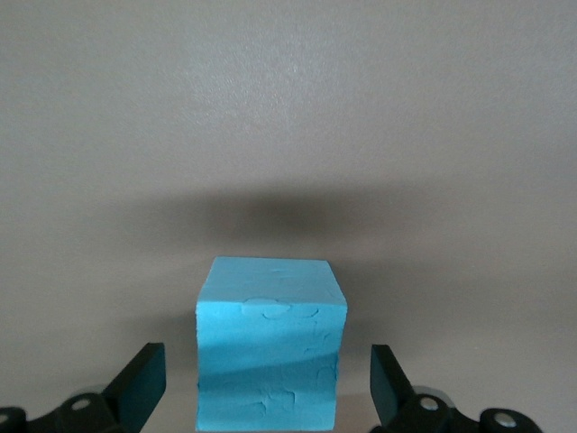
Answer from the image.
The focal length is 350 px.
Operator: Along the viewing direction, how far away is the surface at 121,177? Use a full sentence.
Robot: The estimated depth of the surface at 121,177 from the camera is 0.181m.
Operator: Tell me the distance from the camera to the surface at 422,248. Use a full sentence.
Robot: The distance between the camera and the surface at 422,248 comes out to 0.198m.
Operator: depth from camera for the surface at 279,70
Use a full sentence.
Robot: The depth of the surface at 279,70 is 0.174m.
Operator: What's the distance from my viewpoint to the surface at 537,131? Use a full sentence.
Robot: The photo places the surface at 537,131 at a depth of 0.187m.
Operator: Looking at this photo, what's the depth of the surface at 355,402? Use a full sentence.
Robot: The range from the camera to the surface at 355,402 is 0.217m.
